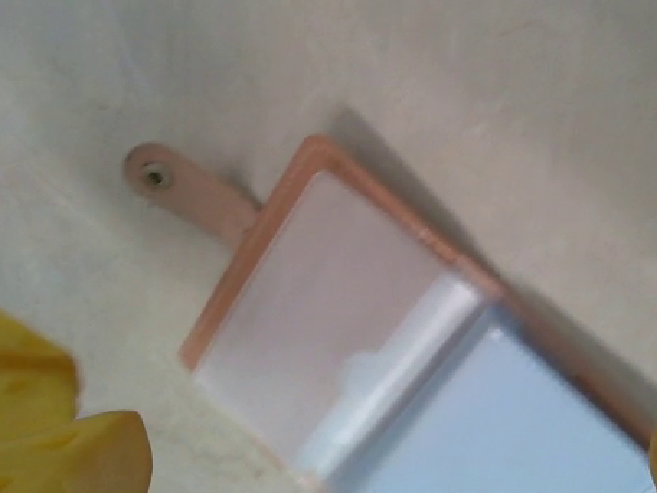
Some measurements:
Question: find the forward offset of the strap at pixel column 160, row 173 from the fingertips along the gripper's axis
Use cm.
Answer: 12.3 centimetres.

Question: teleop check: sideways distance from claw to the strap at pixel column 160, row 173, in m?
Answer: Left: 0.085 metres.

